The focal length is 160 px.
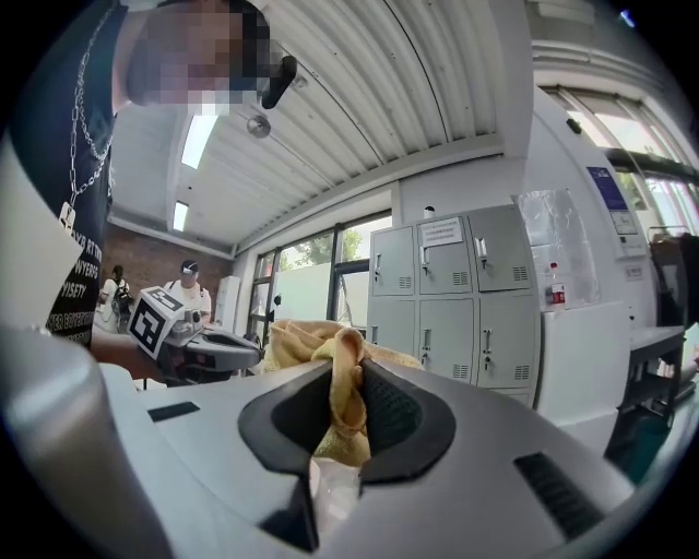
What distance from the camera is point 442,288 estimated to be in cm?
78.3

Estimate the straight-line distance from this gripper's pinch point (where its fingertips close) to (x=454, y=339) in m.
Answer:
0.811

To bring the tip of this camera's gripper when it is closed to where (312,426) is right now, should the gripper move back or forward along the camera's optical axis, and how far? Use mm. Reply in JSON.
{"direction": "back", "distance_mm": 35}

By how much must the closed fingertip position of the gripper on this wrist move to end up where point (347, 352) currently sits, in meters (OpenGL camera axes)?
(0.005, 0.006, 0.008)

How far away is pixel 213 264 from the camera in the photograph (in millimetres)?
3943

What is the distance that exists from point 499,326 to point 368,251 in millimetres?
1686

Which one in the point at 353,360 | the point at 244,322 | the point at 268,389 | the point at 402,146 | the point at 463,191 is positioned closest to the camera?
the point at 268,389

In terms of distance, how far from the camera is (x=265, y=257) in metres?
3.888

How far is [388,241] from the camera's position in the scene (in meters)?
1.040

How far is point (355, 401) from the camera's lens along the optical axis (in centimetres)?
9.5

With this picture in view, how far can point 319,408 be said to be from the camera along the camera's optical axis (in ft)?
0.262

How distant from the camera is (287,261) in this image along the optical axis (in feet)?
10.695

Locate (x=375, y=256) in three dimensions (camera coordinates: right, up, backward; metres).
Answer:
(0.160, 0.144, -1.077)

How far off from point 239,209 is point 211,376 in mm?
3371

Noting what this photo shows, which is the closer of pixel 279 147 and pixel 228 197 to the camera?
pixel 279 147

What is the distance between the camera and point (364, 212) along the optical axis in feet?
6.980

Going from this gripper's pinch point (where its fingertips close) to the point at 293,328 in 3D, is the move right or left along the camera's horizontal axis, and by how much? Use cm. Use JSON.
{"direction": "left", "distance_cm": 3.6}

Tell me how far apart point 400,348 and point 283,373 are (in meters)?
0.883

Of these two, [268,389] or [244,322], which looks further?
[244,322]

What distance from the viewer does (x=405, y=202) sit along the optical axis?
1.555 m

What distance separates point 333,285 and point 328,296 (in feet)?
0.540

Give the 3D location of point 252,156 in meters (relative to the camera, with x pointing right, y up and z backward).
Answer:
(-1.177, 1.455, -1.545)

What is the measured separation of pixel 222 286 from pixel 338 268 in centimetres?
358.0

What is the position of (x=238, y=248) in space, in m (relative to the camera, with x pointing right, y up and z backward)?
(-3.295, 0.863, -4.267)

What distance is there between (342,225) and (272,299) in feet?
6.891

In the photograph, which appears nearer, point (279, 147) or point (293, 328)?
point (293, 328)

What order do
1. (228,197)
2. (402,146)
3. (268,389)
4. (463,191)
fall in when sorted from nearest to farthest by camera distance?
(268,389), (463,191), (402,146), (228,197)
